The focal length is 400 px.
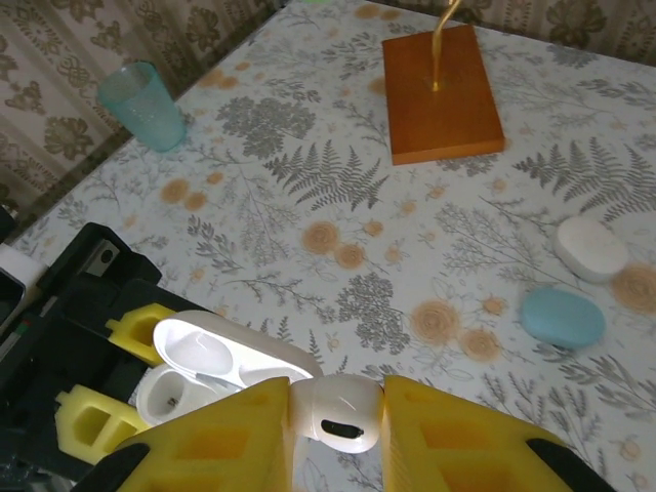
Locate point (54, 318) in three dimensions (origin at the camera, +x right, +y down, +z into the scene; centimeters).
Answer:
(-10.3, 2.7, 14.7)

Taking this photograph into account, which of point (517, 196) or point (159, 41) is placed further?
point (159, 41)

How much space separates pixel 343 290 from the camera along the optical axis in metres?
0.393

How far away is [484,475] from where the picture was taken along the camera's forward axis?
0.058 metres

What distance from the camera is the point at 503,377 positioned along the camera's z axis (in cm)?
32.2

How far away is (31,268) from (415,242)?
12.51 inches

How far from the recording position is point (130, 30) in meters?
0.594

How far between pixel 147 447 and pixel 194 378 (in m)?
0.078

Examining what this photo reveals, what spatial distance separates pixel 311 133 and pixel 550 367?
36.9 centimetres

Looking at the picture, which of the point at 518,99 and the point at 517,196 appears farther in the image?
the point at 518,99

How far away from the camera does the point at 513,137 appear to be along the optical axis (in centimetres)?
44.0

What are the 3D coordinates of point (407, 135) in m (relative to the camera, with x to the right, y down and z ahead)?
(0.086, -0.124, 0.453)

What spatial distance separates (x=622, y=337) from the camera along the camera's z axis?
318 millimetres

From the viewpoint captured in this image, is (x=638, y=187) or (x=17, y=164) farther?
(x=17, y=164)

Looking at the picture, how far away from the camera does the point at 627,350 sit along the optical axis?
1.026 ft

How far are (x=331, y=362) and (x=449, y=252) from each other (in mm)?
153

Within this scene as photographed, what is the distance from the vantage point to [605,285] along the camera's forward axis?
341 millimetres
